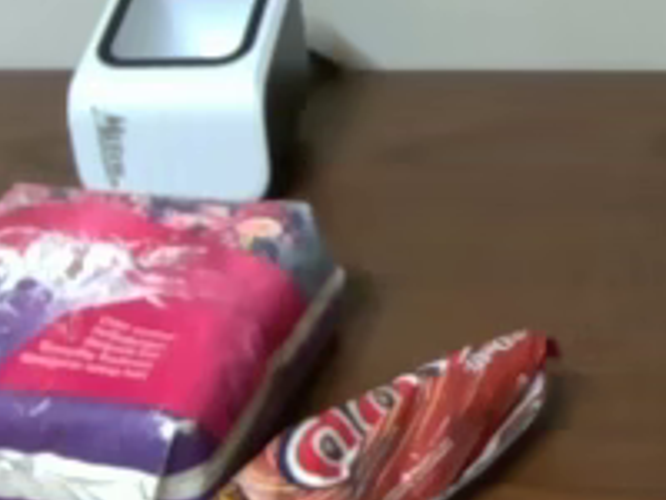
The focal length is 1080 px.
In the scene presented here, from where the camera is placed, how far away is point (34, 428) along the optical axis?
12.71 inches

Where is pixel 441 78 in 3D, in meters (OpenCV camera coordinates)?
(0.062, -0.096, 0.609)

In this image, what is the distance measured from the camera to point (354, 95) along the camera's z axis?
605mm

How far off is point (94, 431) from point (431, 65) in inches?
14.21

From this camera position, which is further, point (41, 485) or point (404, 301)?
point (404, 301)

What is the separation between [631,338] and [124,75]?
25.1 centimetres

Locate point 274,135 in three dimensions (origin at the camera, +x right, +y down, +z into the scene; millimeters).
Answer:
(-24, -52, 507)

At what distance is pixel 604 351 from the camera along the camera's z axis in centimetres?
38.3

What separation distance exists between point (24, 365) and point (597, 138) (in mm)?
301

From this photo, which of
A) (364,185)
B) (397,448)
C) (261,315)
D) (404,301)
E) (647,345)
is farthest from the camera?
(364,185)

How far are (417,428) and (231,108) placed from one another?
208 millimetres

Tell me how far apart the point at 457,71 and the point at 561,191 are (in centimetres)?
15.5

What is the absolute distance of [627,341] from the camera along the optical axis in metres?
0.386

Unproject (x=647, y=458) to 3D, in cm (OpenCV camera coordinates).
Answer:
(9.9, 6.7, 33.3)

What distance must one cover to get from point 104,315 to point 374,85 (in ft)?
1.015

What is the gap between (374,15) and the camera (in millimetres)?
614

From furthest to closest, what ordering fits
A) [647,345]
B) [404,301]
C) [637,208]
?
[637,208] → [404,301] → [647,345]

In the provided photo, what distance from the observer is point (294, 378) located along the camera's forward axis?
0.369 m

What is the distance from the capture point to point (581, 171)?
0.497 meters

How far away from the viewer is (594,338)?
0.389 meters

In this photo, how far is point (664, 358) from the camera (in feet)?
1.224

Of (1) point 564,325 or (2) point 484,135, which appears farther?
(2) point 484,135

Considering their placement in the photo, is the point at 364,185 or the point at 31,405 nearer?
the point at 31,405
